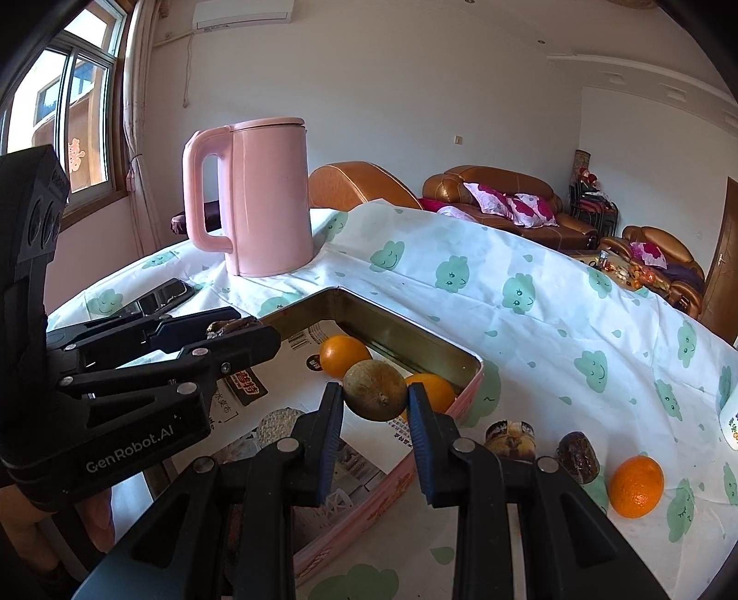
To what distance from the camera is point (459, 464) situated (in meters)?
0.071

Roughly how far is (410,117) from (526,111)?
172.4 centimetres

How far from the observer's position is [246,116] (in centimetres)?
160.5

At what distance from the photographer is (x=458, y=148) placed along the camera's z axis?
7.984 ft

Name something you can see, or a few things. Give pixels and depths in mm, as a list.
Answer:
- brownish-green fruit (374, 391): 110 mm

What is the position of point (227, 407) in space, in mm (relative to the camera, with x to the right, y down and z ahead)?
(-108, 66, 182)

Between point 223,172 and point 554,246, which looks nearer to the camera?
point 223,172

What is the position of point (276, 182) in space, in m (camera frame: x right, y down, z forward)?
(-0.122, -0.173, 0.317)

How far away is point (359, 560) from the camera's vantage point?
0.107 metres

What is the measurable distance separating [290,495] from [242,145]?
0.360m

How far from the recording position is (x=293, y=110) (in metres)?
1.737

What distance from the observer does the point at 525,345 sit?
0.847 feet

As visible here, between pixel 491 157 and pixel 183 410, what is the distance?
11.223 feet

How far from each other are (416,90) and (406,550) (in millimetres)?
2919

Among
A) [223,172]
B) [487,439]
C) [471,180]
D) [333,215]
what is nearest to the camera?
[487,439]

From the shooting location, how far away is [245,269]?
0.361m

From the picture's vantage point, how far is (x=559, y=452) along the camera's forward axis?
5.57 inches
